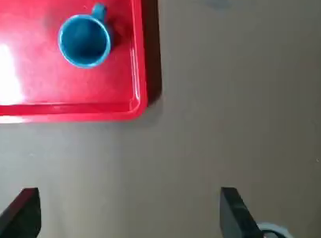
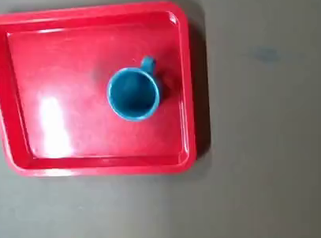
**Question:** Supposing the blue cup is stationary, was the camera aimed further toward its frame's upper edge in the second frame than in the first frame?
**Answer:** yes

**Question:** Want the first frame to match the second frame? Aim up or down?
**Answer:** up

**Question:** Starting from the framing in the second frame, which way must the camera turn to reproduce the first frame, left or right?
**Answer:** right

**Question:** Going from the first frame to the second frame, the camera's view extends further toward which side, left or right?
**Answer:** left

